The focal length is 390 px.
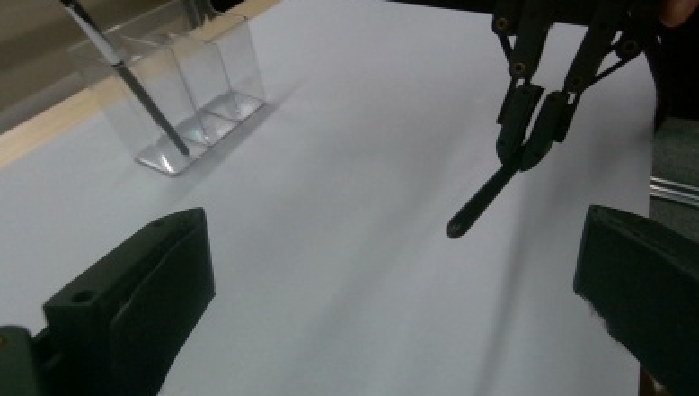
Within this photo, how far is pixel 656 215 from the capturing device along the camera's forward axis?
1.062 meters

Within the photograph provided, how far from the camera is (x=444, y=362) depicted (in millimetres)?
210

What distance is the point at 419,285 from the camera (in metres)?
0.244

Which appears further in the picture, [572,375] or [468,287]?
[468,287]

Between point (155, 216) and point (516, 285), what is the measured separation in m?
0.261

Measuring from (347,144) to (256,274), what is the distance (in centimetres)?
14.3

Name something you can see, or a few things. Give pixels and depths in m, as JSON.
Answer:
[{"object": "pen", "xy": [482, 200], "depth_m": 0.168}]

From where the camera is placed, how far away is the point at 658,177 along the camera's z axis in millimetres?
1157

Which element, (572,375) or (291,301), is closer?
(572,375)

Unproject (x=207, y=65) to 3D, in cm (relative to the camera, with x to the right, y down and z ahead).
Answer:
(-11.5, -10.7, 31.5)

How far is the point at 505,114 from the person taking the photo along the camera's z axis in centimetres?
19.4

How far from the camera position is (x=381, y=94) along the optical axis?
397 millimetres

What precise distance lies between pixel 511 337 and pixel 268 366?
136 millimetres

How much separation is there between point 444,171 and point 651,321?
24.7 cm

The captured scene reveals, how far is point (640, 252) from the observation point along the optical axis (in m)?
0.073

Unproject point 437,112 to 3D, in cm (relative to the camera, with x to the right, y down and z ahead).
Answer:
(8.4, -8.1, 37.0)

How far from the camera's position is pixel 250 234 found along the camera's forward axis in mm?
281

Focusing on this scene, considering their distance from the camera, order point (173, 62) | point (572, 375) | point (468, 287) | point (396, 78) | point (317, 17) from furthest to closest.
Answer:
point (317, 17) → point (396, 78) → point (173, 62) → point (468, 287) → point (572, 375)
